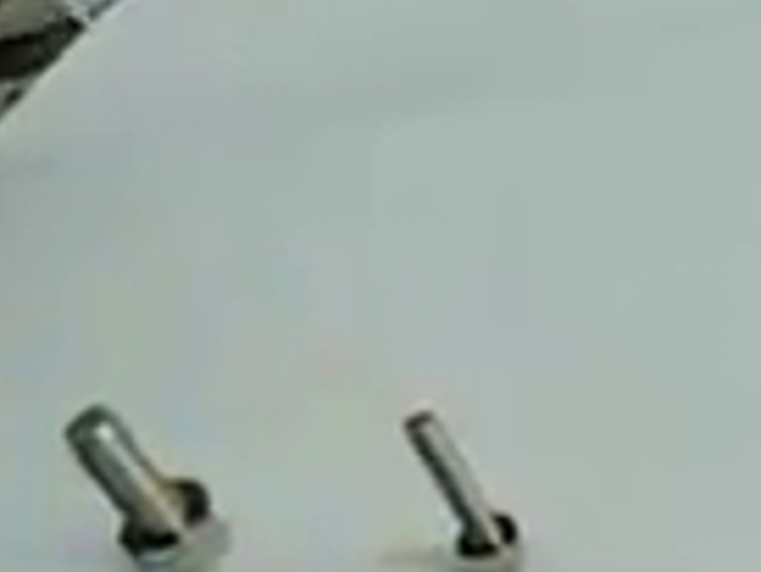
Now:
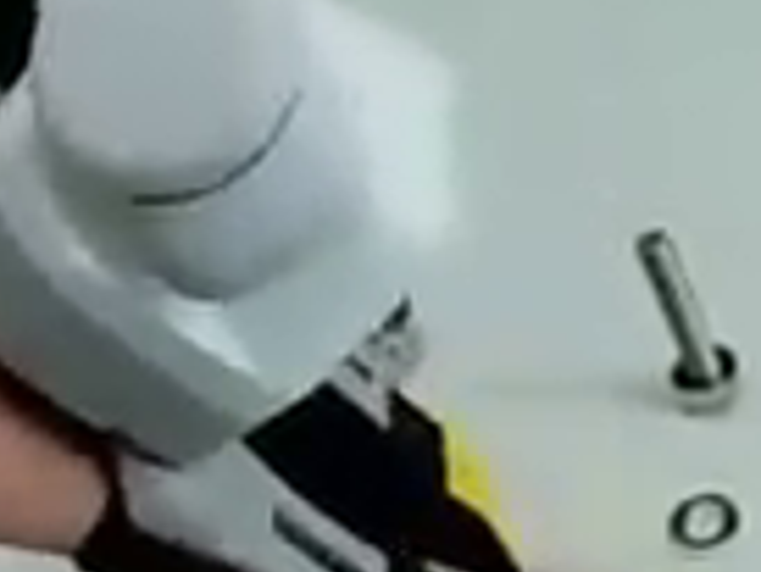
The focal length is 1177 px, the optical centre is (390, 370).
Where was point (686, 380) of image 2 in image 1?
[469, 548]
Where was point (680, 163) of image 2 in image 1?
[462, 338]
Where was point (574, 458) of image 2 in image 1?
out of view
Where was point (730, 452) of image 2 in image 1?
out of view
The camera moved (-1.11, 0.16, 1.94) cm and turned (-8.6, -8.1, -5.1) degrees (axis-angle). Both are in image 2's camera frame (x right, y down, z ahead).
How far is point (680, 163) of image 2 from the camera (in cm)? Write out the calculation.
Match in image 1: (462, 338)
Lens distortion: too large to triangulate
Depth by eye ≈ 40.4 cm
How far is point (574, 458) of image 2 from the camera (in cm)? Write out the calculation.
Match in image 1: out of view, so can't triangulate
Depth by eye ≈ 33.5 cm
